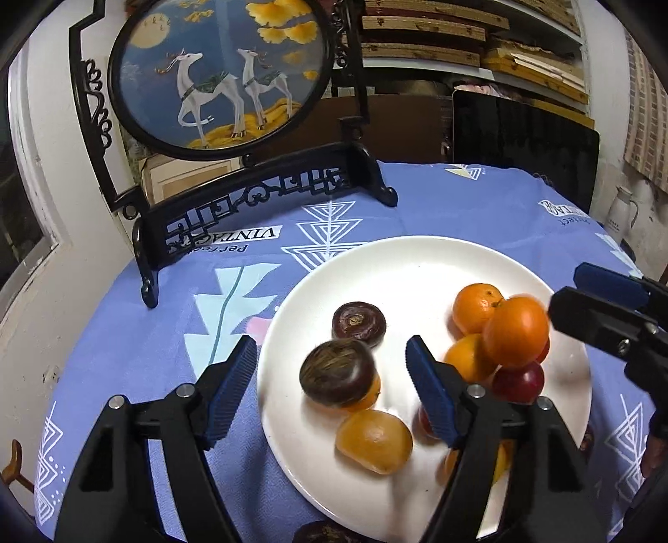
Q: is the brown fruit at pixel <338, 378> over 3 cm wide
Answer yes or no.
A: Yes.
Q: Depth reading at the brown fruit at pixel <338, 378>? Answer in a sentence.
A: The range from the camera to the brown fruit at pixel <338, 378> is 12.1 cm.
